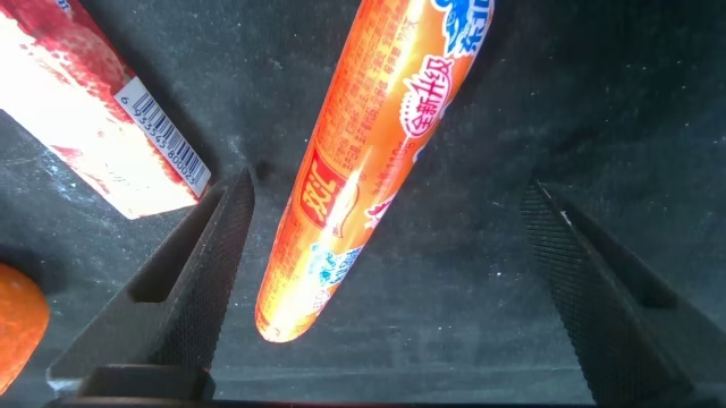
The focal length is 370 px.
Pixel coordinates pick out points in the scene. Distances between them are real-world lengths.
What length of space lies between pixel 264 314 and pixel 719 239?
0.609 ft

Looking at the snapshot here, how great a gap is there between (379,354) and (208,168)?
0.16 metres

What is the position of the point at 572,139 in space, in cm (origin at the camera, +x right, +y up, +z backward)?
(6.7, 2.2, -11.6)

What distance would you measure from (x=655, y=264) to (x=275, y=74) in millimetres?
172

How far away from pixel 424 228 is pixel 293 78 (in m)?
0.08

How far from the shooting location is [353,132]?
0.09 m

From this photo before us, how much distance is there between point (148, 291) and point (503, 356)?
0.700 feet

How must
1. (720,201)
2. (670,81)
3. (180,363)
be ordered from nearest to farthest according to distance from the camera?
(180,363)
(670,81)
(720,201)

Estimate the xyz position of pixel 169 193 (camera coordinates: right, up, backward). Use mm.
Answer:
(-61, 5, -118)

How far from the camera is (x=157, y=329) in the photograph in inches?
2.94

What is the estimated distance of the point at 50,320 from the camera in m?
0.22

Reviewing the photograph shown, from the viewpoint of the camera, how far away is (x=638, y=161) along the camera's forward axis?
0.12 m

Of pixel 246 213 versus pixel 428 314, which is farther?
pixel 428 314

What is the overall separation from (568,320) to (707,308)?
0.14 metres

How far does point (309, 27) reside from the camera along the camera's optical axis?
9.4 cm

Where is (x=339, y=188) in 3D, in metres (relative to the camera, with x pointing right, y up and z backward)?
(-0.006, 0.005, -0.101)

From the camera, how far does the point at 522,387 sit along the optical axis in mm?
264

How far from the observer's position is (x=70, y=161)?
107 millimetres

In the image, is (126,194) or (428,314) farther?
(428,314)

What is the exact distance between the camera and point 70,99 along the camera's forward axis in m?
0.09

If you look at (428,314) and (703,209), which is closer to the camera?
(703,209)

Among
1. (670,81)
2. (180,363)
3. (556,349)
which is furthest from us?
(556,349)

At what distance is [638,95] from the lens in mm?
104
